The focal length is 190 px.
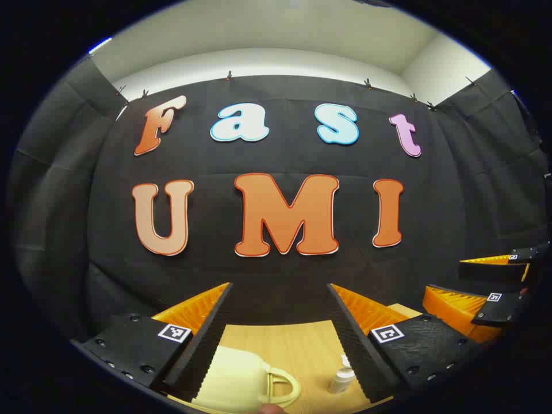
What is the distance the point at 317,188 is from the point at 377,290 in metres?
0.61

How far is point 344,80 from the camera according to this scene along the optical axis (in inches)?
29.82

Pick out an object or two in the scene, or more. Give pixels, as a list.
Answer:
- small white bottle (342, 379)
- cream suitcase (235, 382)
- wooden counter (303, 351)

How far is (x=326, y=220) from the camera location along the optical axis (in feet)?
2.23

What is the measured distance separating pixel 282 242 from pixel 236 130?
541mm

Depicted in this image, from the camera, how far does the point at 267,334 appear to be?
59.5 cm

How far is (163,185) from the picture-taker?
0.66 meters

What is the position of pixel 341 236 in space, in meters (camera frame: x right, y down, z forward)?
(0.259, 0.132, 0.684)

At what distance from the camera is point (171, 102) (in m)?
0.70

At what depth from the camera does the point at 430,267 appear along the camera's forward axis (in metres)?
0.70

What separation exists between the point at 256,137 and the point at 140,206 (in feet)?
1.97

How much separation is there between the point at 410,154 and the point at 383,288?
76.5cm

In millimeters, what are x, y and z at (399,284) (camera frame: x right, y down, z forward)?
(616, 435, 688)

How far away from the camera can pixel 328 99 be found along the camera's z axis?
72.2 cm

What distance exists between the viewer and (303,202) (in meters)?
0.68
